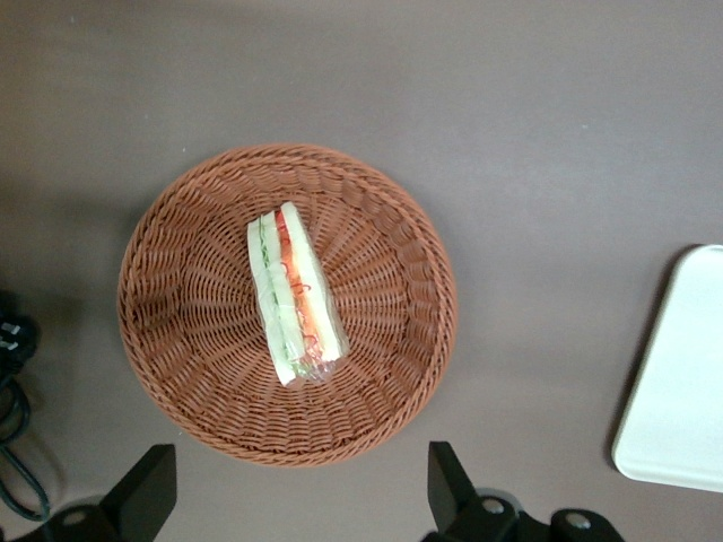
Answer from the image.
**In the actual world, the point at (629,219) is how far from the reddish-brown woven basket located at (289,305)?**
34.0 centimeters

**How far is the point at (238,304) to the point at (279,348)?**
11.6 centimeters

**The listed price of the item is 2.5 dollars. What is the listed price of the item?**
2.5 dollars

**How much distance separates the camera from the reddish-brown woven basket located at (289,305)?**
33.0 centimeters

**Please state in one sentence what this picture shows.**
The picture shows an overhead view of a packaged sandwich in a woven basket on a grey surface, with parts of a black gripper visible at the bottom.

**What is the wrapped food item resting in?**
A round woven basket

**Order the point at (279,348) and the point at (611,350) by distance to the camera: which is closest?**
the point at (279,348)

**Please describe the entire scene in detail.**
A round, reddish-brown woven basket holding a wrapped sandwich sits on a plain grey surface. A white object with rounded corners is partly visible at the right edge, and a black cable lies at the left edge. Two dark gripper fingers extend into view along the bottom of the picture.

